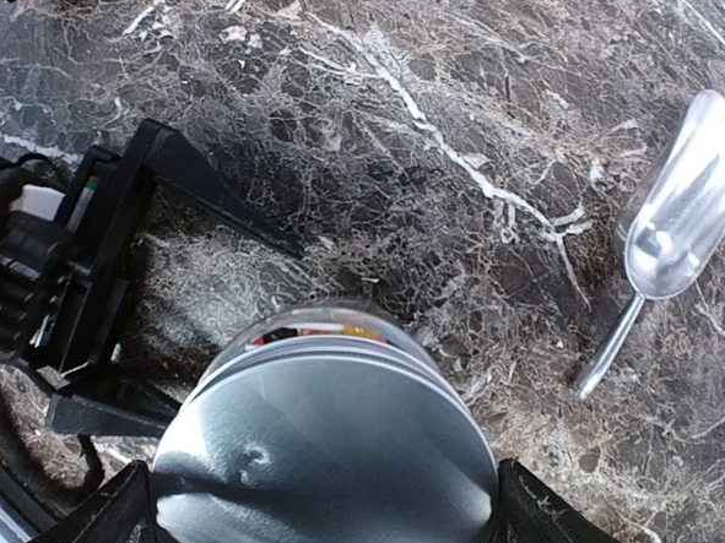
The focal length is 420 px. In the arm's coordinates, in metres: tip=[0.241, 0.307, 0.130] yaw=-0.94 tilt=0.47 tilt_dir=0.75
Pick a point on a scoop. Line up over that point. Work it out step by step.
Scoop: pixel (671, 227)
Going straight down, the gripper lands at: (322, 489)
Offset right in the picture ≈ 0.169 m
Offset up in the picture ≈ 0.076 m
Picture right, in the arm's axes = (cos(yaw), sin(yaw)) = (cos(-0.94), sin(-0.94)) = (0.590, -0.808)
Picture up, in the arm's axes = (-sin(yaw), cos(yaw)) = (0.808, 0.590)
Move = offset right · picture right + offset up · picture up = 0.169 · (0.590, -0.808) + 0.076 · (0.808, 0.590) = (0.161, -0.092) m
Goal = tip + move = (0.241, 0.307) + (0.161, -0.092) = (0.402, 0.215) m
Length of the move = √(0.161² + (-0.092)²) = 0.185 m
Lined up to begin with (within 0.02 m)? 0.185 ≥ 0.02, so no
